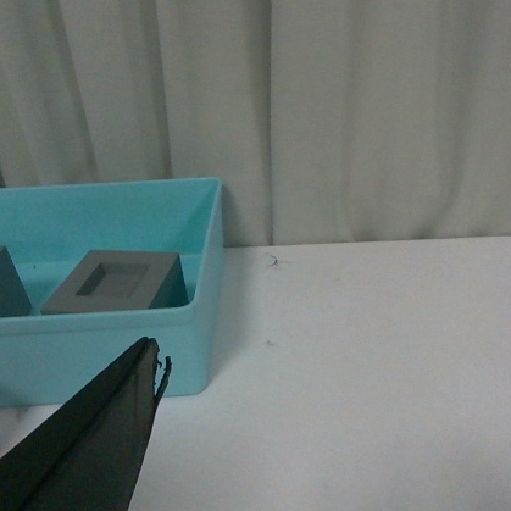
> If the two vertical halves of the frame changed places, would the part of the blue box near (39, 357) be found to the right of the centre line?
yes
> Suppose the blue box near (39, 357) gets nudged to the right in the picture; would it end up more centred?
yes
